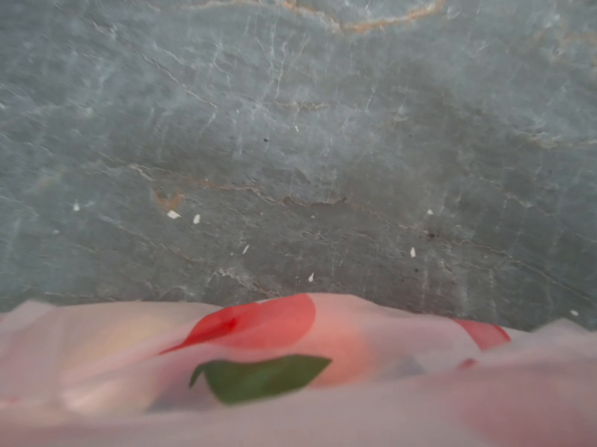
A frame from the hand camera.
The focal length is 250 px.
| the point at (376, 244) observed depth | 5.5 in |
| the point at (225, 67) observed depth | 6.5 in |
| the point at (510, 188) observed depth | 5.6 in |
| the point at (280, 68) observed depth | 6.5 in |
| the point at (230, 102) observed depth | 6.3 in |
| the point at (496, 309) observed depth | 5.1 in |
